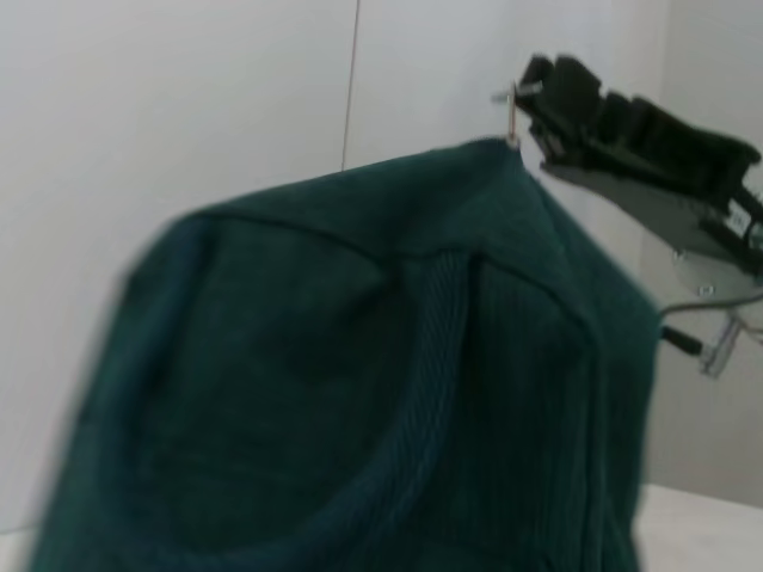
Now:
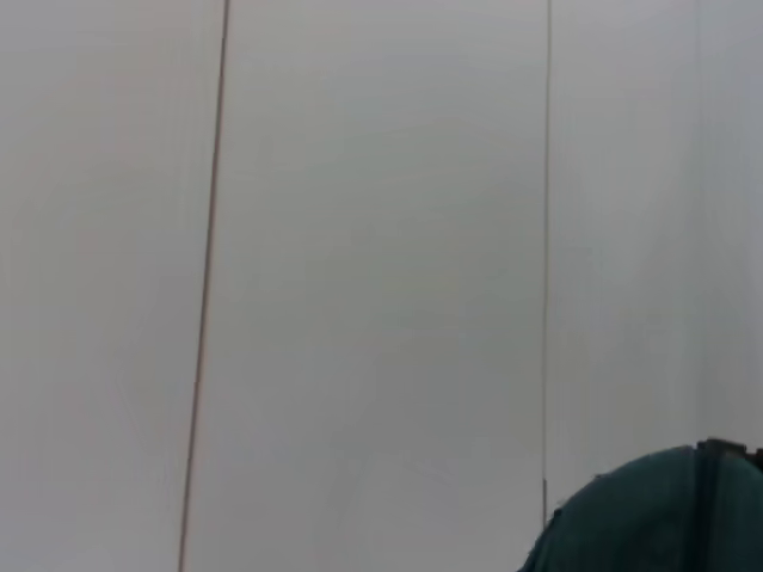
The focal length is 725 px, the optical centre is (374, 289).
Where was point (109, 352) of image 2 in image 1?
out of view
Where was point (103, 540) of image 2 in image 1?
out of view
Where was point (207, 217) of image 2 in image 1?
out of view
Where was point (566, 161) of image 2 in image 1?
out of view
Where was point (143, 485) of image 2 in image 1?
out of view
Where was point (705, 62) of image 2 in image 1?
out of view
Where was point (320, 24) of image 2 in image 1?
out of view
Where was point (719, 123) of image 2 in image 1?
out of view
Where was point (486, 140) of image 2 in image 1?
out of view
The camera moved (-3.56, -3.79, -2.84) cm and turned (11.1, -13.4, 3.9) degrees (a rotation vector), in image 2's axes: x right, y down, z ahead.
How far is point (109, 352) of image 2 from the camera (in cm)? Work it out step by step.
Same point in image 1: out of view, so can't triangulate
Depth ≈ 42.5 cm
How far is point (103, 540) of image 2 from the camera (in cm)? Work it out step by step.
Same point in image 1: out of view, so can't triangulate
Depth ≈ 41.5 cm
